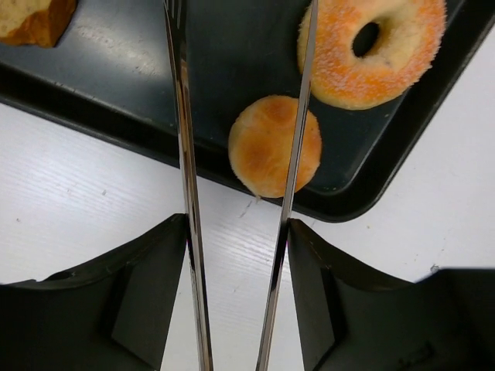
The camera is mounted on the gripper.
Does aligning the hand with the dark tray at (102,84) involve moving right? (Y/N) N.
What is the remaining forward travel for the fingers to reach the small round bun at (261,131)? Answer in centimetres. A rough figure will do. 6 cm.
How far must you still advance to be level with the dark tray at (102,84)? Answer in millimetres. 93 mm.
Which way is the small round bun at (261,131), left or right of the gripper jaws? Right.
